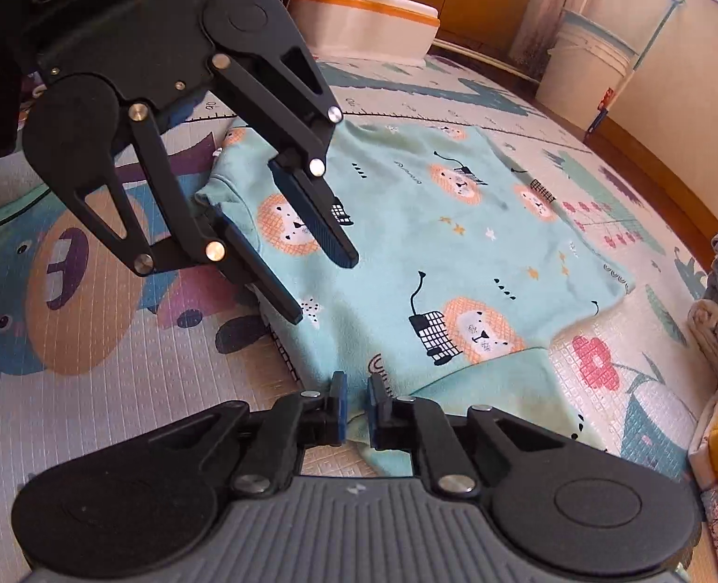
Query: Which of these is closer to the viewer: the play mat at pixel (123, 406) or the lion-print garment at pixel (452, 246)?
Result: The play mat.
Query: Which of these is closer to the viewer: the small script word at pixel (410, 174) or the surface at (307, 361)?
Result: The surface at (307, 361).
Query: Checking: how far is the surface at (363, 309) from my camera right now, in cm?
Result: About 20.2 cm.
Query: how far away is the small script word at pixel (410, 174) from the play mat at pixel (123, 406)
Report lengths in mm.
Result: About 314 mm.
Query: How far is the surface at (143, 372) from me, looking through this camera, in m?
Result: About 0.157 m.
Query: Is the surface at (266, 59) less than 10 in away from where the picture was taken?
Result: Yes.
